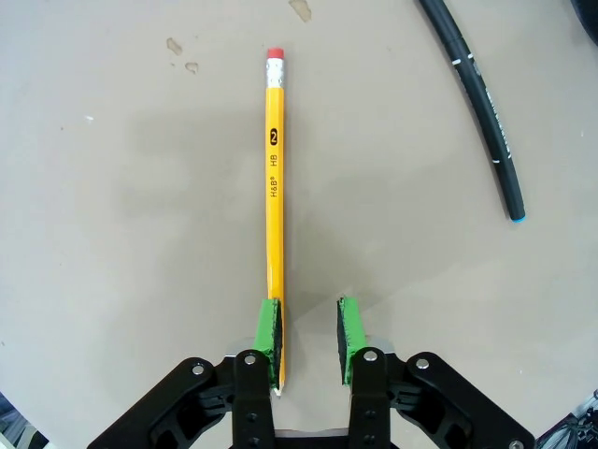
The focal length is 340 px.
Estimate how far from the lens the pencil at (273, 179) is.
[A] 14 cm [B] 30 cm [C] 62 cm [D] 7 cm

[A] 14 cm

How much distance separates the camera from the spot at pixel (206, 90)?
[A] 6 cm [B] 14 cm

[B] 14 cm

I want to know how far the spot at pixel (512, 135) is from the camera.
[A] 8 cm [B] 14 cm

[B] 14 cm

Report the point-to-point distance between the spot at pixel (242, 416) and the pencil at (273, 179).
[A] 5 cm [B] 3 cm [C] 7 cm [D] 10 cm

[D] 10 cm

